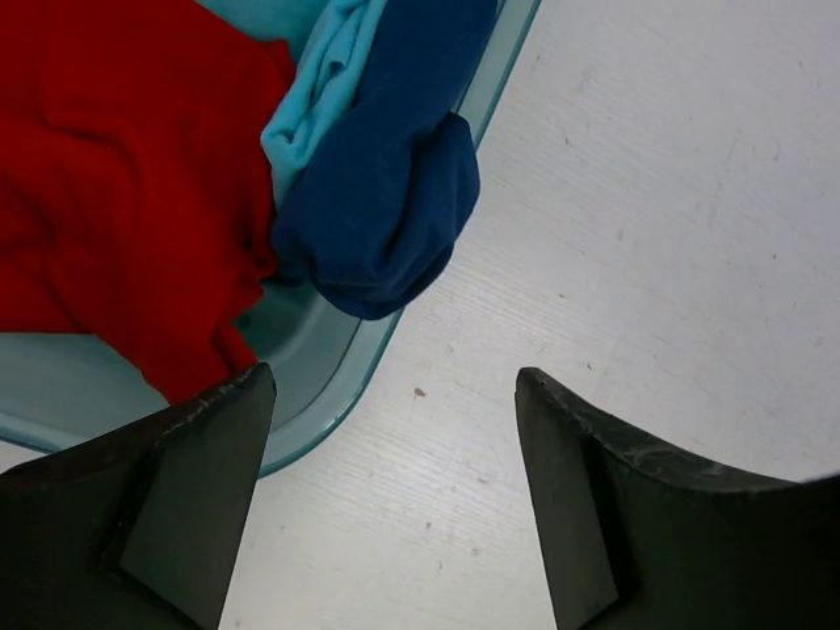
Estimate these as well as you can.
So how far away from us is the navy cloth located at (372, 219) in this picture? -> 170 millimetres
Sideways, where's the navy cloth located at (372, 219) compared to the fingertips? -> 8 millimetres left
